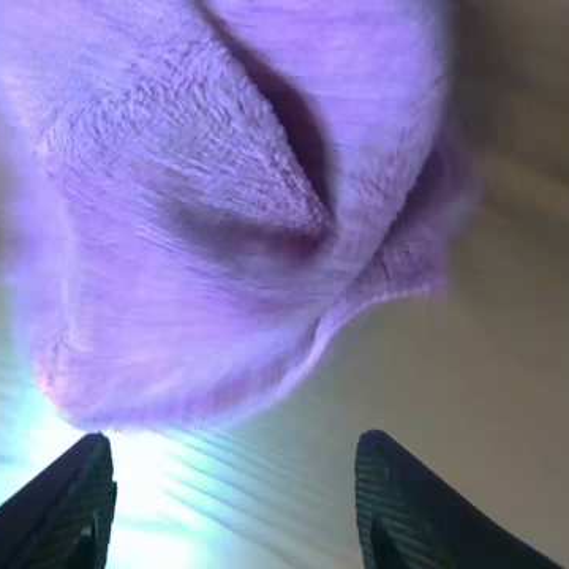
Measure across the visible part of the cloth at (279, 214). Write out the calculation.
Actual size ≈ 20.2 cm
Opposite edges: (5, 214), (462, 214)
Apparent size = 462 - 5 = 457 px
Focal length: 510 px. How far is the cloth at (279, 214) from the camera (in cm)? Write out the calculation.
Distance from the camera = focal length * actual size / apparent size = 510 * 20.2 / 457 = 22.5 cm
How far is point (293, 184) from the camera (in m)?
0.209
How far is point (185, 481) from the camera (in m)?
0.238
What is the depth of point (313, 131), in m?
0.210
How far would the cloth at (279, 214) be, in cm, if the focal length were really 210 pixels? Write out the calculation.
Distance from the camera = focal length * actual size / apparent size = 210 * 20.2 / 457 = 9.3 cm
